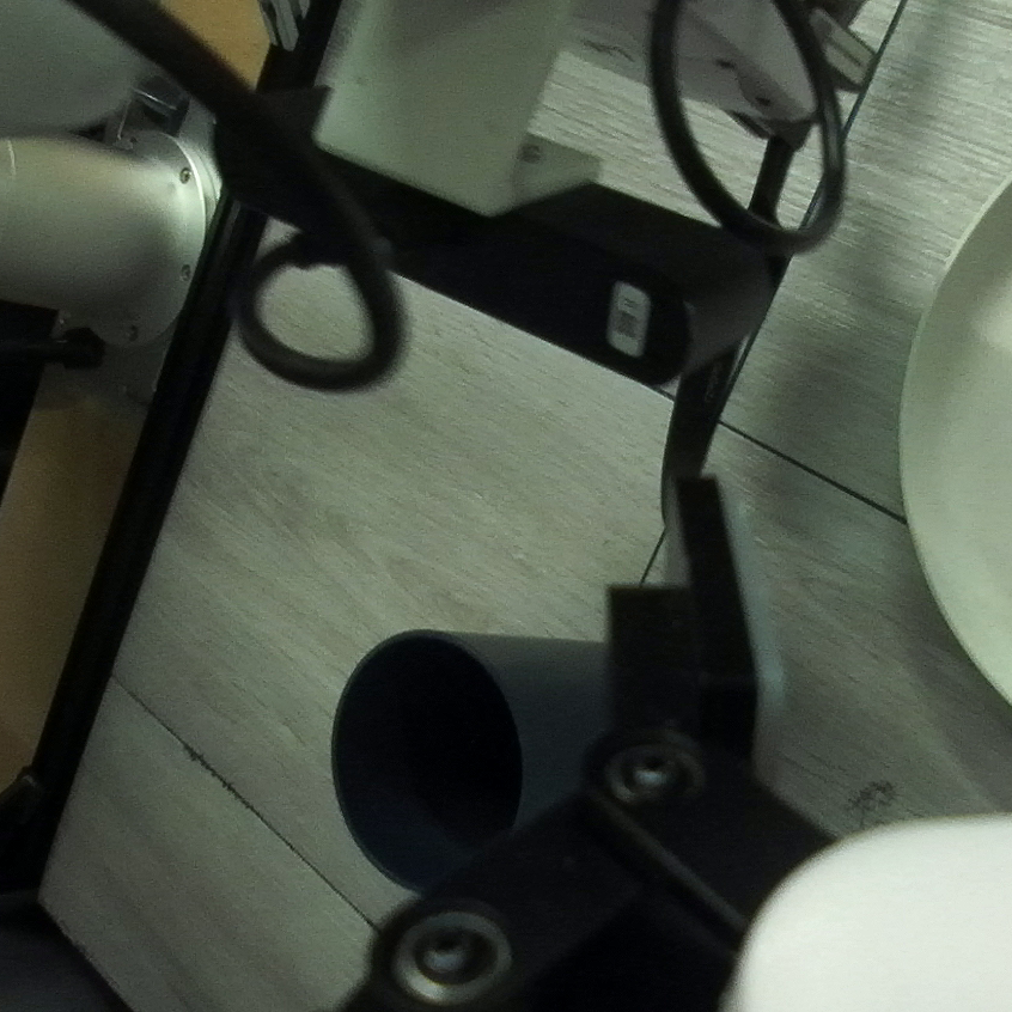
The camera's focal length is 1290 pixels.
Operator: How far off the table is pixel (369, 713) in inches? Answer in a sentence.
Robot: Pixel (369, 713) is 5.3 inches above the table.
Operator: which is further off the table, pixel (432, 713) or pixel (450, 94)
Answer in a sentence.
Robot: Of pixel (432, 713) and pixel (450, 94), pixel (450, 94) is higher.
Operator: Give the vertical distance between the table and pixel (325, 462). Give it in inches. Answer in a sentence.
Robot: Pixel (325, 462) is 0.0 inches above the table.
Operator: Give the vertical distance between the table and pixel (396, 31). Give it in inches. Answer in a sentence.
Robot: Relative to the table, the height of pixel (396, 31) is 9.7 inches.
